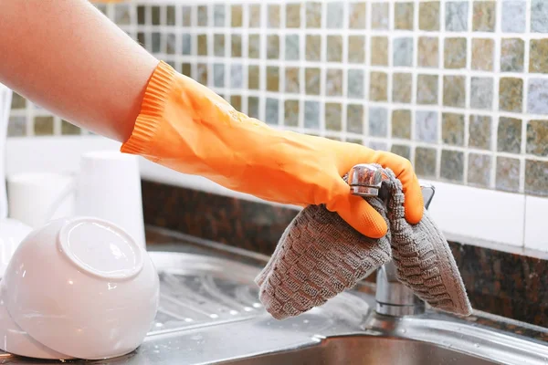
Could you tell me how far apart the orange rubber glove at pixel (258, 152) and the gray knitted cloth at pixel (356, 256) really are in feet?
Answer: ~0.4ft
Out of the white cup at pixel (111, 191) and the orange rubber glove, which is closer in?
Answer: I'd say the orange rubber glove.
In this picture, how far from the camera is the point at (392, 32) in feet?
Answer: Looks like 5.1ft.
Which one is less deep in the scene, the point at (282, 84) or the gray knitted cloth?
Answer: It's the gray knitted cloth.
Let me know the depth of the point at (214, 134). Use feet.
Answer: Its depth is about 4.0ft.
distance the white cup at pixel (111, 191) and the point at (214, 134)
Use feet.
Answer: approx 1.4ft
